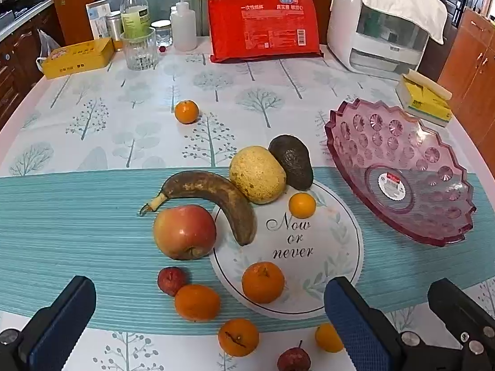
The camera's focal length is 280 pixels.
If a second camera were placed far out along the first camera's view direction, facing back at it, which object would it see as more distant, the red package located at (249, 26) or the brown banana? The brown banana.
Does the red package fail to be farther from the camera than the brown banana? No.
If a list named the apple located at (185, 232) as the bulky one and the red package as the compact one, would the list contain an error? Yes.
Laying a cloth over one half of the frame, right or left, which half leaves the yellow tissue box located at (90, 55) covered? Left.
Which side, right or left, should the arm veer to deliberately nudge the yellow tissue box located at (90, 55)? Left.
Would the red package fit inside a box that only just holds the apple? No.
